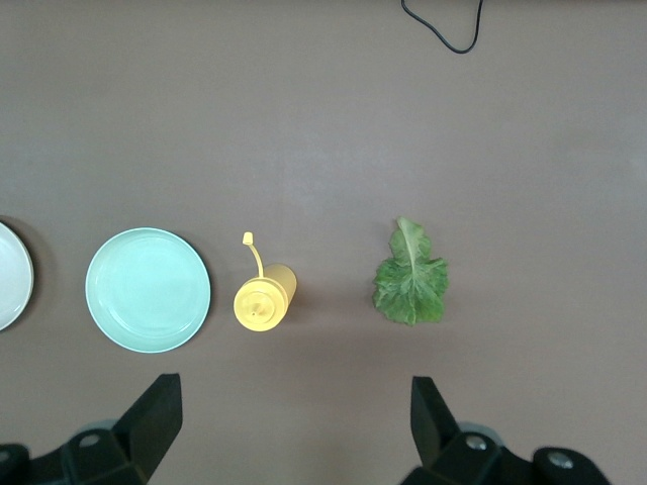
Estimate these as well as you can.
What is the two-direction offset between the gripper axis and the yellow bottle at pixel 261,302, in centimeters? left by 6.1 centimeters; down by 4.1 centimeters
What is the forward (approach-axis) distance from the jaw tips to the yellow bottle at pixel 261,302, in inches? 11.2 inches
